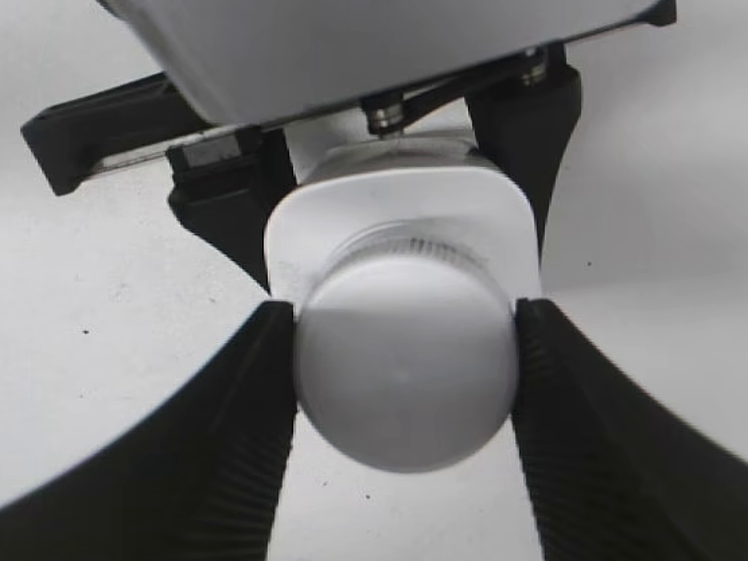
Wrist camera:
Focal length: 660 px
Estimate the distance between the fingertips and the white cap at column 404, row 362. About 1.0 cm.
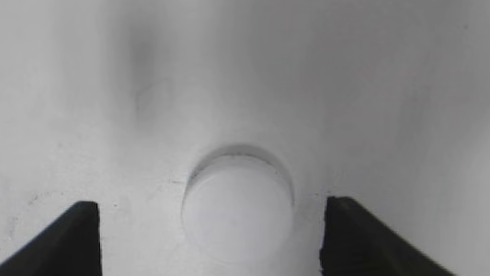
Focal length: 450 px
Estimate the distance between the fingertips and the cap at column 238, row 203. About 4.3 cm.
